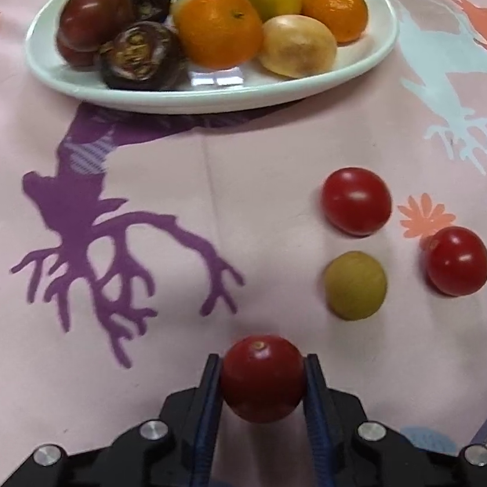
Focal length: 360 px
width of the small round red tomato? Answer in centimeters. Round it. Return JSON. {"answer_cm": 3}
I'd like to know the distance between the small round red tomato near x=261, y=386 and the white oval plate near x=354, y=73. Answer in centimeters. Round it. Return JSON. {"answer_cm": 15}
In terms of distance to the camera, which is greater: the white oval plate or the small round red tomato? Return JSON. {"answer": "white oval plate"}
